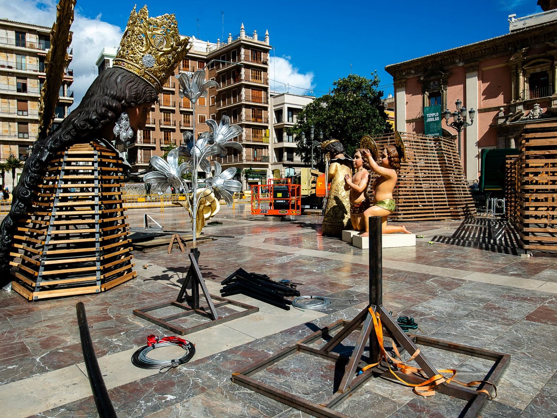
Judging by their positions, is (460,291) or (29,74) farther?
(29,74)

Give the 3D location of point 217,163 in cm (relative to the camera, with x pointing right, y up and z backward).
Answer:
(-92, 69, -613)

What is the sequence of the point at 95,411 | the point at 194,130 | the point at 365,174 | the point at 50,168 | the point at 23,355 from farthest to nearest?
the point at 365,174 → the point at 50,168 → the point at 194,130 → the point at 23,355 → the point at 95,411

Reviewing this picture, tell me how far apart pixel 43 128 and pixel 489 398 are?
739 cm

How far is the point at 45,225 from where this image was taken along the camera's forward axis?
6.02m

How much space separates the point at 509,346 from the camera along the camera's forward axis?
12.7 feet

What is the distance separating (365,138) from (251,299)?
559 centimetres

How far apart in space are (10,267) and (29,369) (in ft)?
11.6

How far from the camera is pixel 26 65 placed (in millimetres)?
47599

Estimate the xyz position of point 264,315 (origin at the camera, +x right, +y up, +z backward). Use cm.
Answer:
(-17, -130, -502)

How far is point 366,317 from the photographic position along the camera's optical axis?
11.2 feet

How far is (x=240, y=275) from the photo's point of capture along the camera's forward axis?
20.0ft

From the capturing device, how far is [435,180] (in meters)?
16.8

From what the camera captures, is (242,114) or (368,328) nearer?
(368,328)

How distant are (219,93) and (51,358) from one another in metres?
54.1

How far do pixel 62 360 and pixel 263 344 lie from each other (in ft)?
6.15

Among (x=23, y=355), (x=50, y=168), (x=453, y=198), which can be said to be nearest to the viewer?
(x=23, y=355)

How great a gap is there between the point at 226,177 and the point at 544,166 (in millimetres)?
6874

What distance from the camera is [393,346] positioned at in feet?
11.6

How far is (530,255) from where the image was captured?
335 inches

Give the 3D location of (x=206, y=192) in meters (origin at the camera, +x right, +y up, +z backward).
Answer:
(-1.69, 0.38, -9.60)

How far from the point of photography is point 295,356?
3.78 m

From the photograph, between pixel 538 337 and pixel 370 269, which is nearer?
pixel 370 269
